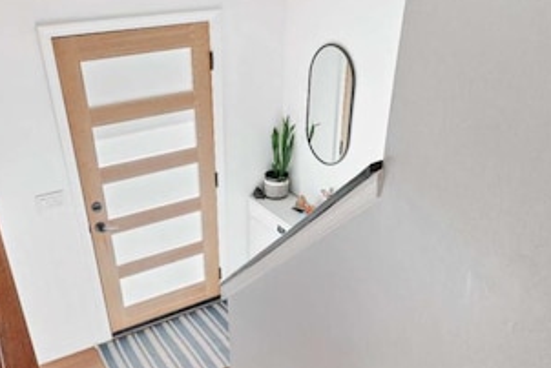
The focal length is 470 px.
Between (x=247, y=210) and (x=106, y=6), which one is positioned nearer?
(x=106, y=6)

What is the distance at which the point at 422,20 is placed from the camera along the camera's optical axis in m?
1.12

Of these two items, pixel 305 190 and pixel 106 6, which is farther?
pixel 305 190

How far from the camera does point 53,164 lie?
2.75 metres

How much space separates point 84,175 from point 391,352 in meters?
2.24

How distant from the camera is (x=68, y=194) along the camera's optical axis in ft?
9.34

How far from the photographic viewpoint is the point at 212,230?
3.65 metres

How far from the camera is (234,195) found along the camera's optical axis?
3623mm

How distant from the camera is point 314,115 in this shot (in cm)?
334

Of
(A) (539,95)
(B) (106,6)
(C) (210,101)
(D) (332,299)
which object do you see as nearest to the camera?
(A) (539,95)

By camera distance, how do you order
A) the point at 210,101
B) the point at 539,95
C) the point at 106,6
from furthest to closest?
the point at 210,101 > the point at 106,6 > the point at 539,95

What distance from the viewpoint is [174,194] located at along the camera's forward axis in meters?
3.39

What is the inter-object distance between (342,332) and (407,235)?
511 millimetres

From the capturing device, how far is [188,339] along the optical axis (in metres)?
3.48

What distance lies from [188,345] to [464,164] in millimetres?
2860

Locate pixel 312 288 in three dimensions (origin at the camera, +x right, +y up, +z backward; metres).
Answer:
(0.13, -0.39, -1.72)

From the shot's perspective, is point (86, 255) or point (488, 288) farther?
point (86, 255)

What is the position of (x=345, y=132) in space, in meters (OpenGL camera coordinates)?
(0.41, 0.30, -3.13)

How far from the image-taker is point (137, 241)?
3313mm

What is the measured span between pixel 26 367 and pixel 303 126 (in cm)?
260

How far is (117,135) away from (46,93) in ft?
1.67

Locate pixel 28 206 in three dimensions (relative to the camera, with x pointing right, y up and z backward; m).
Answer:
(-1.52, -0.14, -2.71)

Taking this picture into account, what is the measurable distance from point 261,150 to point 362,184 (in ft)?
7.51
